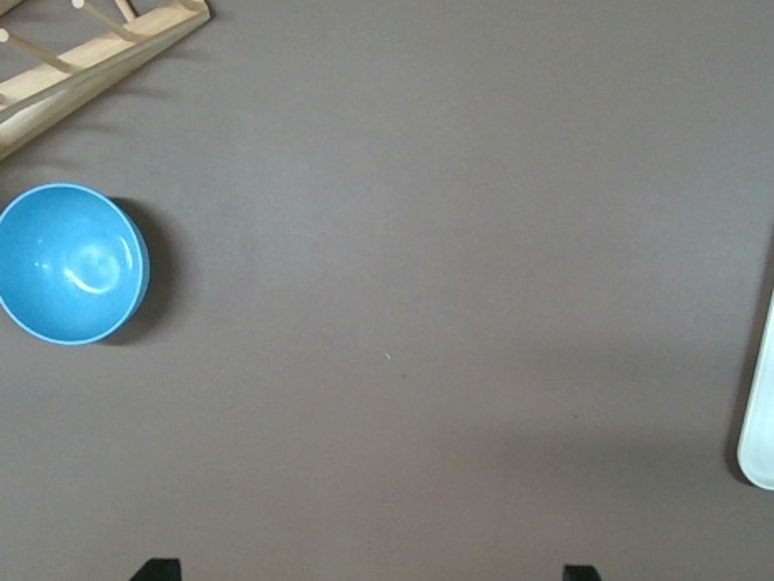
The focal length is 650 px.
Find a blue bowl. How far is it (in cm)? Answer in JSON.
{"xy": [67, 254], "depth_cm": 57.7}
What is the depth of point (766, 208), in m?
0.564
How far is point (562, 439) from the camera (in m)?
0.594
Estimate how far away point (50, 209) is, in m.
0.551
